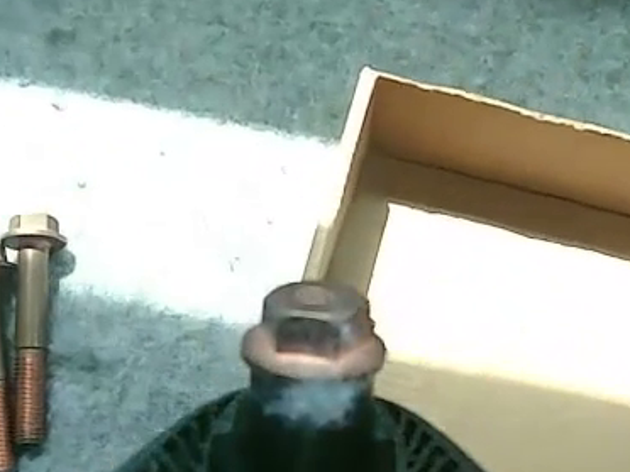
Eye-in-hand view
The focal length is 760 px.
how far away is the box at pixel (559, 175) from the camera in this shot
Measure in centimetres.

27.2

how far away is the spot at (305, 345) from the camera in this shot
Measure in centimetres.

10.9

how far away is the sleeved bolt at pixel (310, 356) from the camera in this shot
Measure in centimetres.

10.9

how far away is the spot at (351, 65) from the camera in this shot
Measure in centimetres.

30.6

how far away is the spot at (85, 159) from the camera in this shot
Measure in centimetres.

28.1

